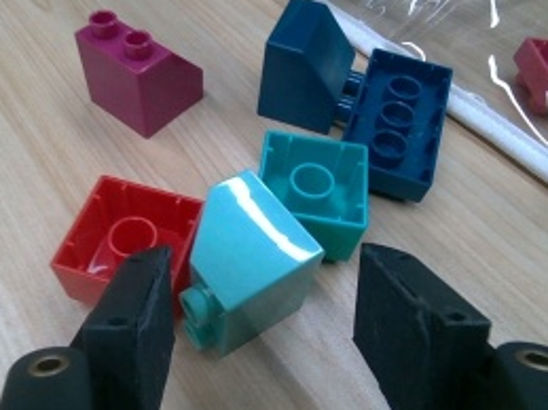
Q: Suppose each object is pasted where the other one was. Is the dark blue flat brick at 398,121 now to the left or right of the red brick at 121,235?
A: Left.
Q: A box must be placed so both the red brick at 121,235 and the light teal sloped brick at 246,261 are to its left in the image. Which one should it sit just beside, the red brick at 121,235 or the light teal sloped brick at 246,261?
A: The light teal sloped brick.
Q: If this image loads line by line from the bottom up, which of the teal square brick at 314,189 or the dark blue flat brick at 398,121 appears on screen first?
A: The teal square brick.
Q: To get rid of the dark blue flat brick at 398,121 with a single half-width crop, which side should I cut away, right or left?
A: Right.
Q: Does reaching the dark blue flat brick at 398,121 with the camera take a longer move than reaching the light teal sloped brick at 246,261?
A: Yes.
